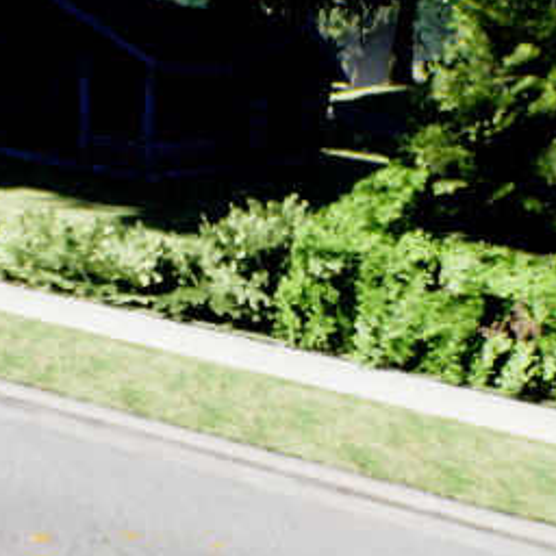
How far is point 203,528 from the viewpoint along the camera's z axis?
5.82m

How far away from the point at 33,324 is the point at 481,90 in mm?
13502

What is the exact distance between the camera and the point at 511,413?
8.97 m

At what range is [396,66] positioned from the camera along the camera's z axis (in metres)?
68.9

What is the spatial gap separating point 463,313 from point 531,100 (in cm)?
1168

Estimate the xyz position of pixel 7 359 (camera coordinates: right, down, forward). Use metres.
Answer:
(-3.35, 1.03, 8.33)

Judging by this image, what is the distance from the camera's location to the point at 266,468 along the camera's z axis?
22.9 feet

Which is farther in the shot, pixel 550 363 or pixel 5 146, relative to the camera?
pixel 5 146

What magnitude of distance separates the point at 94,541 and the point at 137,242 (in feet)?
20.3

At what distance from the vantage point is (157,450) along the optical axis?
22.9 feet

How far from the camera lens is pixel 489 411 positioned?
29.3 ft

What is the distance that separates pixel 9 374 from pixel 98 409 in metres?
1.33

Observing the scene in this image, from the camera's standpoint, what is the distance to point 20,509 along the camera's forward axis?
568 centimetres

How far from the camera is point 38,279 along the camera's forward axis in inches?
443

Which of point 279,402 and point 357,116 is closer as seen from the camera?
point 279,402

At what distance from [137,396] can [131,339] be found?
179 cm

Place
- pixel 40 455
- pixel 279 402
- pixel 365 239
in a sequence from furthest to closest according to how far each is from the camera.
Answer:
pixel 365 239
pixel 279 402
pixel 40 455

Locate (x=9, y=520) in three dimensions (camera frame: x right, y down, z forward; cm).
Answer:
(-227, 205, 552)

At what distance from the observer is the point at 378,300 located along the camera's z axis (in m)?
9.51

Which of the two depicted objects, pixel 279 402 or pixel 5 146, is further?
pixel 5 146

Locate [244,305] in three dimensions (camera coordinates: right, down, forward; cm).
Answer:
(-54, 47, 1080)

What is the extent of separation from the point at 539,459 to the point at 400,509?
2.13 metres

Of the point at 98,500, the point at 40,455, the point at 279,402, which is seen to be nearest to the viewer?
the point at 98,500
